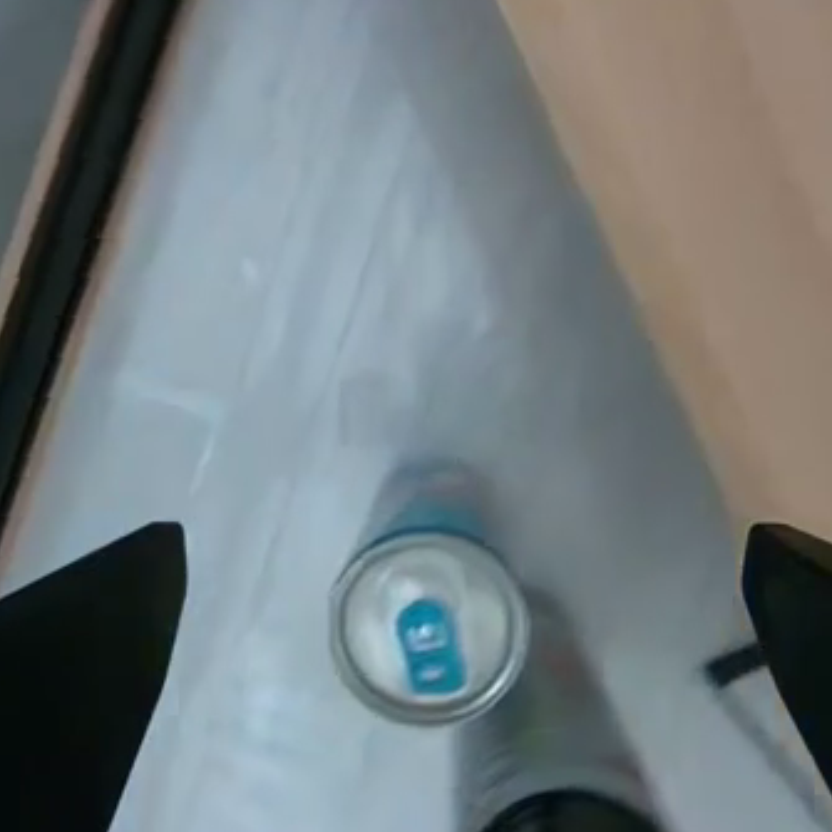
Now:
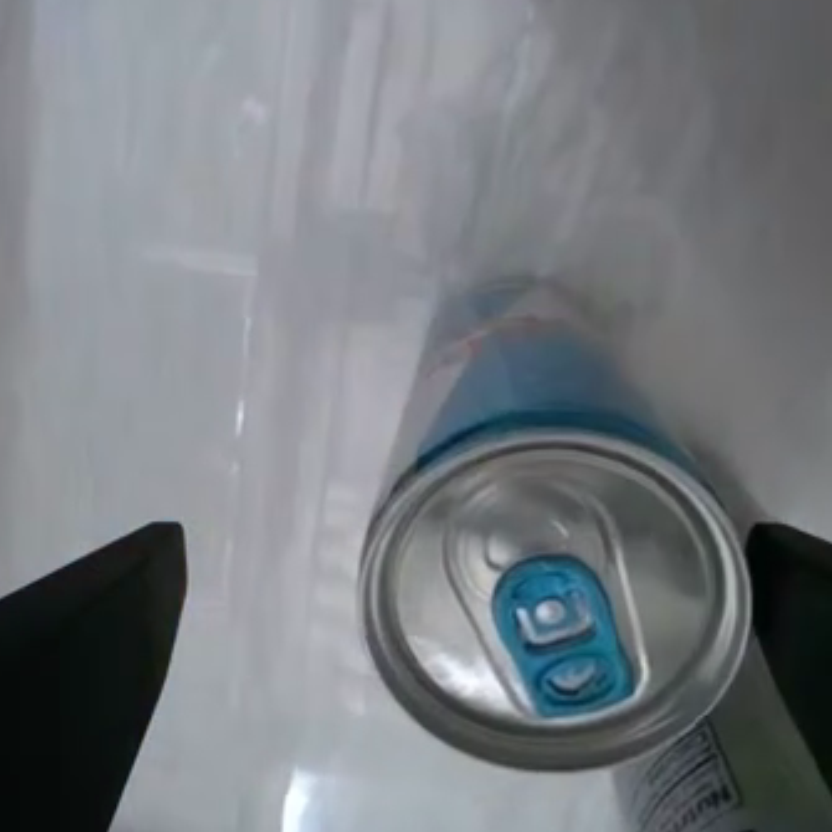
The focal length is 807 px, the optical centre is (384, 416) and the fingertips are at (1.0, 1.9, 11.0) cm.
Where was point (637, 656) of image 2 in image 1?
[465, 668]
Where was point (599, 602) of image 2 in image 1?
[449, 632]
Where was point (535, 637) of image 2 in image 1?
[415, 645]
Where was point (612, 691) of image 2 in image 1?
[451, 685]
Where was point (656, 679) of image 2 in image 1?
[474, 683]
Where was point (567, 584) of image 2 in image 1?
[434, 619]
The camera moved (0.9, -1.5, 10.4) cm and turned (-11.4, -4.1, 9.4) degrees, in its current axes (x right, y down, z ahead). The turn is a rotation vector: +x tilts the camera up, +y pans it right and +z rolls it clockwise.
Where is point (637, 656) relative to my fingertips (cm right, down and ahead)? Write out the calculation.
In image 1: (465, 668)
Lens distortion: small
With the camera's turn undone = (465, 668) rotated by (11.4, 4.1, -9.4) degrees = (546, 482)
Shift in y = 482 − 656 = -174 px
Pixels from centre = 482 − 416 = 66 px
Depth = (focal length × move down − pixels from centre × move ahead) ÷ shift = (807 × (-1.5) − 66 × 10.4) ÷ (-174) = (-1210.5 − 686.4) ÷ (-174) = -1896.9 ÷ (-174) = 10.9 cm
Right of the camera = (x − centre x) × depth ÷ focal length = (637 − 384) × 10.9 ÷ 807 = 3.4 cm
Down from the camera = (y − centre y) × depth ÷ focal length = (656 − 416) × 10.9 ÷ 807 = 3.2 cm
From the fingertips = (right, down, depth) − fingertips = (3.4, 3.2, 10.9) − (1.0, 1.9, 11.0) = (2.4, 1.3, -0.1) cm
Would the fingertips close on that exact spot? maybe
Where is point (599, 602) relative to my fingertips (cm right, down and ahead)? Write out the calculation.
In image 1: (449, 632)
Lens distortion: small
With the camera's turn undone = (449, 632) rotated by (11.4, 4.1, -9.4) degrees = (525, 451)
Shift in y = 451 − 602 = -151 px
Pixels from centre = 451 − 416 = 35 px
Depth = (focal length × move down − pixels from centre × move ahead) ÷ shift = (807 × (-1.5) − 35 × 10.4) ÷ (-151) = (-1210.5 − 364) ÷ (-151) = -1574.5 ÷ (-151) = 10.4 cm
Right of the camera = (x − centre x) × depth ÷ focal length = (599 − 384) × 10.4 ÷ 807 = 2.8 cm
Down from the camera = (y − centre y) × depth ÷ focal length = (602 − 416) × 10.4 ÷ 807 = 2.4 cm
From the fingertips = (right, down, depth) − fingertips = (2.8, 2.4, 10.4) − (1.0, 1.9, 11.0) = (1.8, 0.5, -0.6) cm
Would the fingertips close on that exact spot? yes
